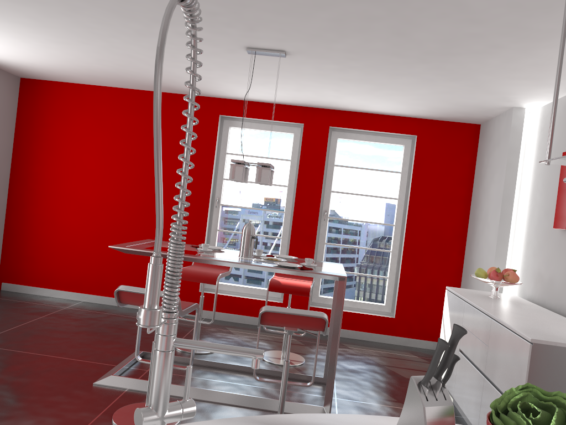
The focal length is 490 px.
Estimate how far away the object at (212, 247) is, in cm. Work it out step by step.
Opposite edges: (199, 245), (223, 249)
True size ≈ 20.5 cm
Size in pixels = √((223 − 199)² + (249 − 245)²) = 24 px
Depth = focal length × true size / size in pixels = 490 × 20.5 / 24 = 418.5 cm
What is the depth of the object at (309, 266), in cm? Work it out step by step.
Opposite edges: (299, 264), (317, 265)
True size ≈ 13.1 cm
Size in pixels = √((317 − 299)² + (265 − 264)²) = 18 px
Depth = focal length × true size / size in pixels = 490 × 13.1 / 18 = 356.6 cm
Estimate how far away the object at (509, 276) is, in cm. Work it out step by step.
Opposite edges: (503, 276), (519, 276)
True size ≈ 13.2 cm
Size in pixels = 519 − 503 = 16 px
Depth = focal length × true size / size in pixels = 490 × 13.2 / 16 = 404.2 cm
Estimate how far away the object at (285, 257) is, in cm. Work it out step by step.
Opposite edges: (273, 256), (297, 258)
True size ≈ 19.9 cm
Size in pixels = √((297 − 273)² + (258 − 256)²) = 24 px
Depth = focal length × true size / size in pixels = 490 × 19.9 / 24 = 406.3 cm
